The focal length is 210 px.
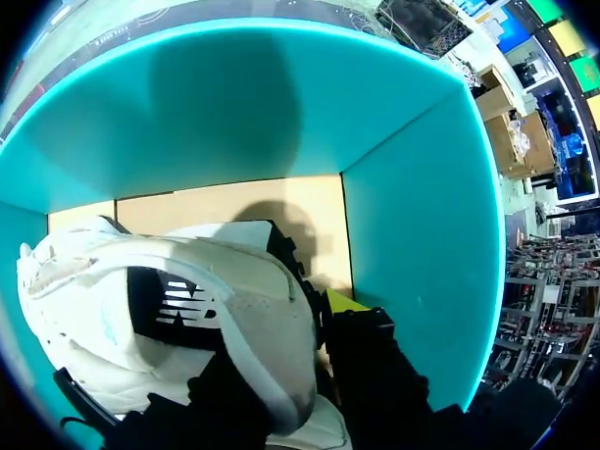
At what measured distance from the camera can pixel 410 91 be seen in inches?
2.39

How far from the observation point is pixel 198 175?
0.416 ft

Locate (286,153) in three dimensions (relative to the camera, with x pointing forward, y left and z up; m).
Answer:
(0.116, 0.008, 0.042)

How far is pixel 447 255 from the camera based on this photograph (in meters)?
0.08

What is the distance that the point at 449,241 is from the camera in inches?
2.93

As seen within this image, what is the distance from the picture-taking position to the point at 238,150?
10.2 cm

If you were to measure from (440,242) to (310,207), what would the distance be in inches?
4.34

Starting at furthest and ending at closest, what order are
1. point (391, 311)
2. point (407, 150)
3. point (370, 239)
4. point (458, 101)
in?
point (370, 239)
point (391, 311)
point (407, 150)
point (458, 101)

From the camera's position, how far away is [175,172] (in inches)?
4.35

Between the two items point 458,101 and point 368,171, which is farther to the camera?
point 368,171

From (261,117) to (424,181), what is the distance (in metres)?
0.08

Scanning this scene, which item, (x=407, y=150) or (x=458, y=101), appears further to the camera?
(x=407, y=150)

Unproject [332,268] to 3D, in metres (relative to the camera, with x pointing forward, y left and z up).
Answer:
(0.175, -0.028, -0.037)

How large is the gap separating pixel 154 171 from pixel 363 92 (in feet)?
0.39

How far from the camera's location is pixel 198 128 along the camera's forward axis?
73 millimetres

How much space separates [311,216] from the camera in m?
0.17

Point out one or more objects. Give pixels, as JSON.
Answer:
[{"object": "shoe", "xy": [185, 313]}]

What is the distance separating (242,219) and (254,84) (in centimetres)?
11.6
